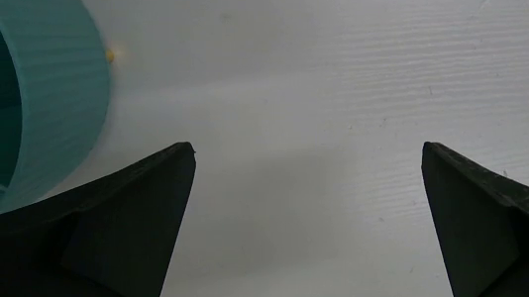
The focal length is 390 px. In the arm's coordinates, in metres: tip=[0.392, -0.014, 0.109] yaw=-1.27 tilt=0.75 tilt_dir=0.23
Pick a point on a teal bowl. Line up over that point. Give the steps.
Teal bowl: pixel (53, 63)
Spot straight below the gripper: (300, 114)
Error right in the image ≈ -0.104 m
Error up in the image ≈ 0.034 m
Image right, in the arm's axes = (cos(yaw), sin(yaw)) = (cos(-1.27), sin(-1.27)) = (0.296, -0.955)
Image up, in the arm's axes = (-sin(yaw), cos(yaw)) = (0.955, 0.296)
Move = error right × image right + error up × image up = -0.104 × (0.296, -0.955) + 0.034 × (0.955, 0.296) = (0.002, 0.109) m
Goal = tip + move = (0.392, -0.014) + (0.002, 0.109) = (0.394, 0.095) m
Distance to move = √(0.002² + 0.109²) = 0.109 m
Lined up to begin with (within 0.02 m)? 0.109 ≥ 0.02, so no
